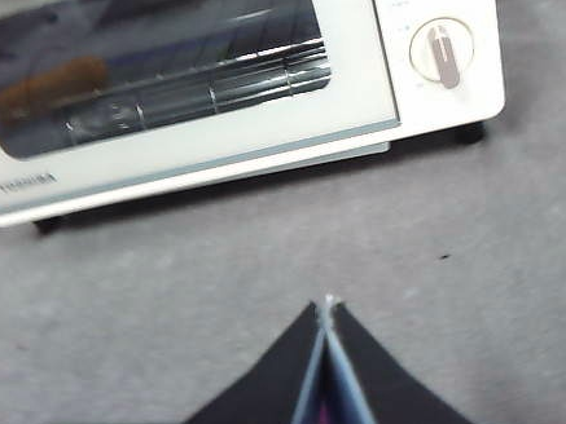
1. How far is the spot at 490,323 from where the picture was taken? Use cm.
26.3 cm
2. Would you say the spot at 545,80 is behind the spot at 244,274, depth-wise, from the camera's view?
yes
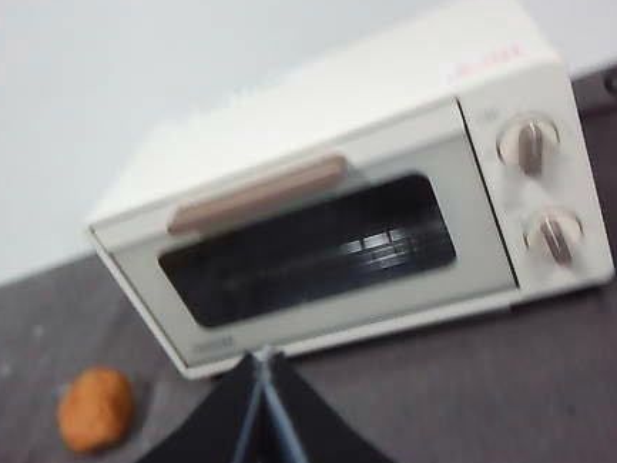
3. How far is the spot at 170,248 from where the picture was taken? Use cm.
49.6 cm
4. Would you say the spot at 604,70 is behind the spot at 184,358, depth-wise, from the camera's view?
yes
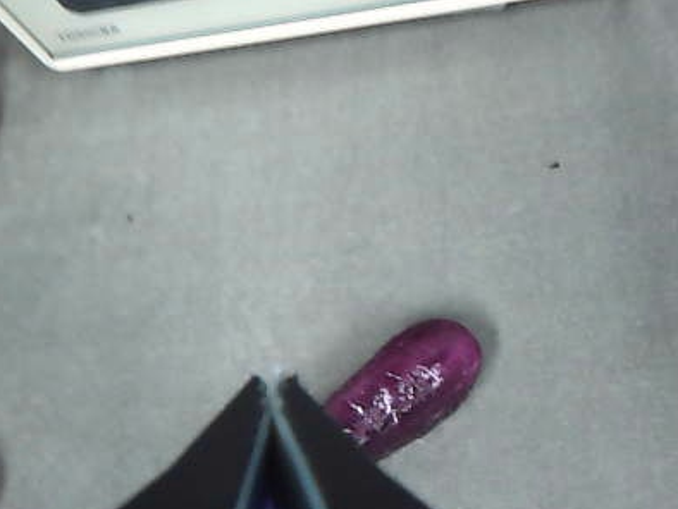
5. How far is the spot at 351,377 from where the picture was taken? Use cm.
36.3 cm
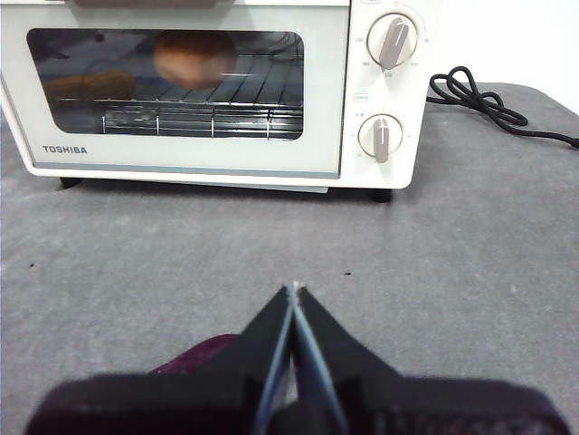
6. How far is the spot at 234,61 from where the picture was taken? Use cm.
32.7 cm
